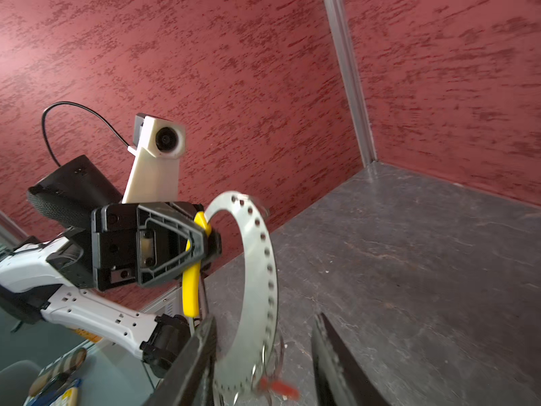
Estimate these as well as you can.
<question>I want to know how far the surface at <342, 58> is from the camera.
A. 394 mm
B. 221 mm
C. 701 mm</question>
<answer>C. 701 mm</answer>
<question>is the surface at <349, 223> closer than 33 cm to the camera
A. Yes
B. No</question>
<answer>B. No</answer>
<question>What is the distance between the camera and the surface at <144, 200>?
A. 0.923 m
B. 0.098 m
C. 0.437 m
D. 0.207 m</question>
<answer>D. 0.207 m</answer>
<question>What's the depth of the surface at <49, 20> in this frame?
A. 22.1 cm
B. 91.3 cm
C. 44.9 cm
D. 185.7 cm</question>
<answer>C. 44.9 cm</answer>
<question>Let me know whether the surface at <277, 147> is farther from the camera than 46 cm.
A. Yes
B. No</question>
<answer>A. Yes</answer>
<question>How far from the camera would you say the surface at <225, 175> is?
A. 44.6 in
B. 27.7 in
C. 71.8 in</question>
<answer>B. 27.7 in</answer>
